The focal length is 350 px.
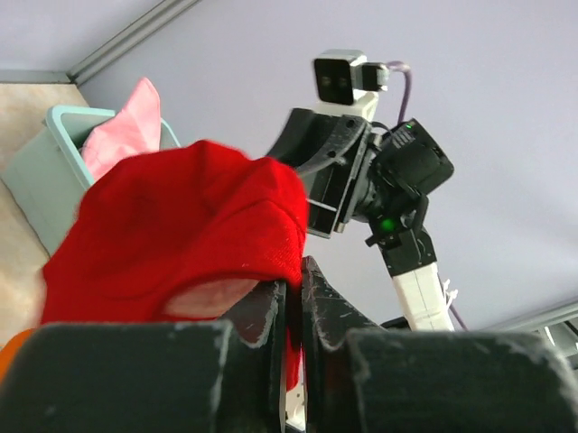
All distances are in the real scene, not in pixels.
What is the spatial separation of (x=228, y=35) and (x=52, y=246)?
1.713ft

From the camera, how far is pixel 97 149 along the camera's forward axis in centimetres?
56.0

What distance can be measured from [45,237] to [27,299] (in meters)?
0.090

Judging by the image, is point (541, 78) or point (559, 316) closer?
point (541, 78)

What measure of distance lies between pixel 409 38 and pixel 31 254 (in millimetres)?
750

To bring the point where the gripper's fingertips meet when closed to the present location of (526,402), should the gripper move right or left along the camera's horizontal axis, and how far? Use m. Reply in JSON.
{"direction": "right", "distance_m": 0.019}

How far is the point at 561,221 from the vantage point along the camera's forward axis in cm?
79.0

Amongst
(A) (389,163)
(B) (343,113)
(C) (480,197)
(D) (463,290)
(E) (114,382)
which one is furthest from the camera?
(D) (463,290)

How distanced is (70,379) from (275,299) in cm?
6.8

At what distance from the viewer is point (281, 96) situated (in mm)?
761

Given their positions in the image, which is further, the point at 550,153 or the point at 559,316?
the point at 559,316

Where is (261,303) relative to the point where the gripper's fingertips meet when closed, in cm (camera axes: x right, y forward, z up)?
(-0.9, -5.6, -0.4)

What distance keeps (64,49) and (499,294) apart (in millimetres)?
1101

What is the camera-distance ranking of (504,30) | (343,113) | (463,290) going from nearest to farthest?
(343,113)
(504,30)
(463,290)

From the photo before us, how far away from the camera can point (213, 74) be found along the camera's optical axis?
0.758m

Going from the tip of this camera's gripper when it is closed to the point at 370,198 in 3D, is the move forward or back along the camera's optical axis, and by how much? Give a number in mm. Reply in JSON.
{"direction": "forward", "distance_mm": 199}

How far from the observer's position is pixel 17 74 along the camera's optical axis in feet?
2.037

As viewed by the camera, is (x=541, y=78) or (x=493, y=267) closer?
(x=541, y=78)

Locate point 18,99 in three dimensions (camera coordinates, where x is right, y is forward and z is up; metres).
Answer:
(-0.460, 0.583, 0.196)

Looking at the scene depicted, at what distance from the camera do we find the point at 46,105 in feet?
2.079

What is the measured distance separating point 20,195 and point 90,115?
0.148 metres

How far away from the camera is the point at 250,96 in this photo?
2.516 feet

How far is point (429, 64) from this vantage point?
27.79 inches

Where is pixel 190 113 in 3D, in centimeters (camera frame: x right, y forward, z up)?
(-23.3, 79.3, 23.5)

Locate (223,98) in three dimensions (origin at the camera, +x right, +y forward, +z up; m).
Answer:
(-0.154, 0.774, 0.261)

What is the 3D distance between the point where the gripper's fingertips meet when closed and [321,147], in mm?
162

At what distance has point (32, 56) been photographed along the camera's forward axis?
629 mm
